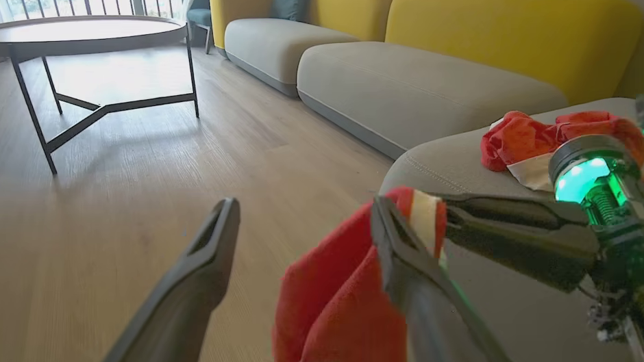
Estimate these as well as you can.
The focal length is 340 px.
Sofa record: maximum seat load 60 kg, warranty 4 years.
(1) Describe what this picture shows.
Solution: Robot grippers are handling a piece of red cloth in a living room with a wooden floor, a yellow and grey sofa, and a round table.
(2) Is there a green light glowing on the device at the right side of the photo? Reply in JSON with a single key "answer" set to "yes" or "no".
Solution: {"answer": "yes"}
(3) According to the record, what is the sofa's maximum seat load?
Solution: 60 kg
(4) Is it the grey seat @ [448, 163] or the point at [54, 21] that's closer to the camera?
Solution: The grey seat @ [448, 163].
(5) Is it more than 20 centimeters from the camera to the point @ [346, 327]? Reply YES or NO.
Solution: NO.
(6) How much more distant from the viewpoint is the yellow-backed sofa @ [428, 66] than the point at [485, 176]?
Solution: 69 centimeters.
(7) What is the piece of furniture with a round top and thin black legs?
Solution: A table
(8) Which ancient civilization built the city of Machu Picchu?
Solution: The Inca
(9) What's the camera's distance to the point at [120, 236]?
Solution: 95 centimeters.
